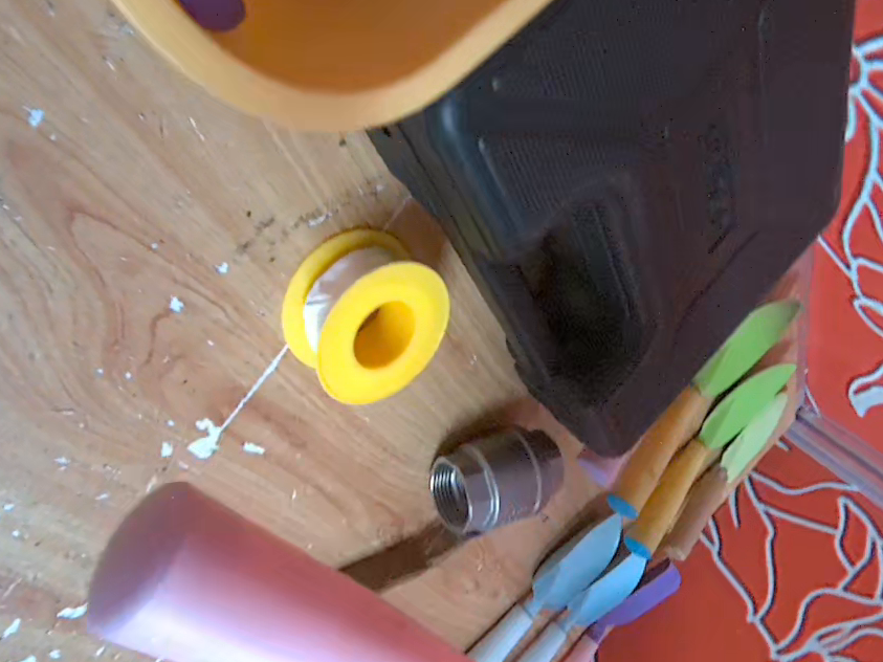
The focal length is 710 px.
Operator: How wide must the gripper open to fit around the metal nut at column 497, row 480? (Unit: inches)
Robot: Approximately 1.7 in.
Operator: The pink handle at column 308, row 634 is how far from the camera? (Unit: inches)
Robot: Approximately 5.4 in.
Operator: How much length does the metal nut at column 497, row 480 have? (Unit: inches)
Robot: Approximately 2.7 in.
